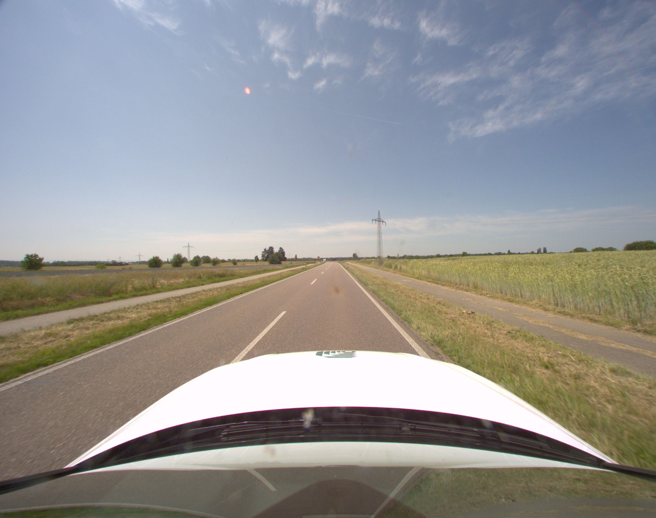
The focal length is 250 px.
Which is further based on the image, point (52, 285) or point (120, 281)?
point (120, 281)

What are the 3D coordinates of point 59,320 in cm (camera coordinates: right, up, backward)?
(-877, -198, -789)

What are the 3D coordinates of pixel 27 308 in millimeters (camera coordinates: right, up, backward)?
(-11767, -1950, -9471)

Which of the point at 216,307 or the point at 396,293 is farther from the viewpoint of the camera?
the point at 396,293

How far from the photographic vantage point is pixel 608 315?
716 centimetres

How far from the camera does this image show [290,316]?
264 inches

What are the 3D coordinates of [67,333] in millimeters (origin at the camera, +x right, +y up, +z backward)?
(-6789, -1933, -6299)

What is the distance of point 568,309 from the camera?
8001mm

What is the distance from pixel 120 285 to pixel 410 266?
2427 centimetres

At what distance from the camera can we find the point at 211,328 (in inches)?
224

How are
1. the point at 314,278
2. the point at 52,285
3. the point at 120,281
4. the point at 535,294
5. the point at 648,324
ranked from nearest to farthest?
the point at 648,324, the point at 535,294, the point at 52,285, the point at 120,281, the point at 314,278

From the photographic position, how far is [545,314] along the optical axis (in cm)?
781

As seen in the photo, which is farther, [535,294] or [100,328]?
[535,294]

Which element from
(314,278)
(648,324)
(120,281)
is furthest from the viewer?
(314,278)

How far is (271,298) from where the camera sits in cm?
1011

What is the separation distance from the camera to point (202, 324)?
20.0 ft

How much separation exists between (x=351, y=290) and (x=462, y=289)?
255 inches

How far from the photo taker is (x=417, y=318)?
5.72 meters

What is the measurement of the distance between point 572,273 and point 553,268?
4.41 feet

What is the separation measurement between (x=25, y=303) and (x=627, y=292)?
2089cm

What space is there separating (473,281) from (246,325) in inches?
521

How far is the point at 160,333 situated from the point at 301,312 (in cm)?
344

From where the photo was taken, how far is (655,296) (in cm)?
652
